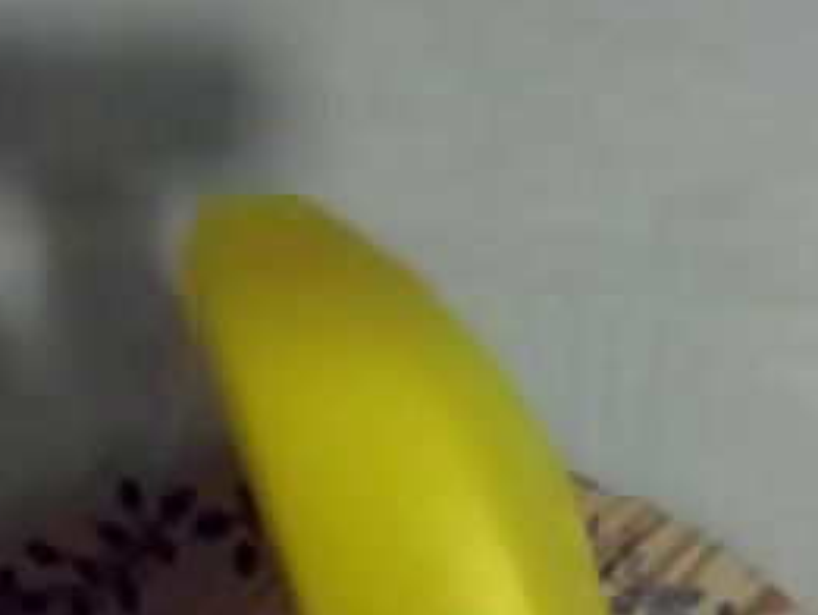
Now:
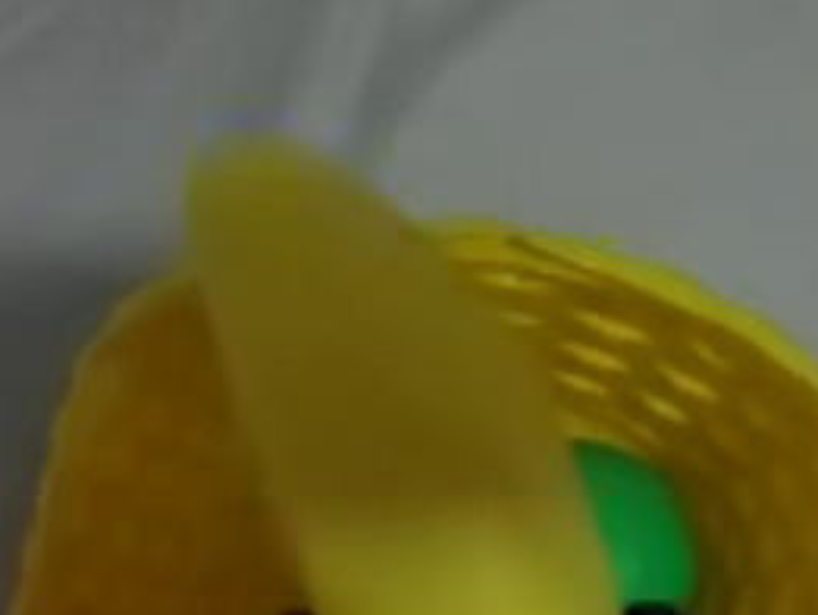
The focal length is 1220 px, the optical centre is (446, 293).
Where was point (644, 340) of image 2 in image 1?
out of view
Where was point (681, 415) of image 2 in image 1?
out of view
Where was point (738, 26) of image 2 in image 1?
out of view
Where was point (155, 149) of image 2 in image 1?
out of view
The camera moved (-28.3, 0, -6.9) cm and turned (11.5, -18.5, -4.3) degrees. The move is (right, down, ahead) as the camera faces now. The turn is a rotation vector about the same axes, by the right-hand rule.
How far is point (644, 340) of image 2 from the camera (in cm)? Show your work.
In image 1: out of view, so can't triangulate
Depth ≈ 31.3 cm
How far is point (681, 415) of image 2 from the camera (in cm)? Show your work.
In image 1: out of view, so can't triangulate
Depth ≈ 32.0 cm
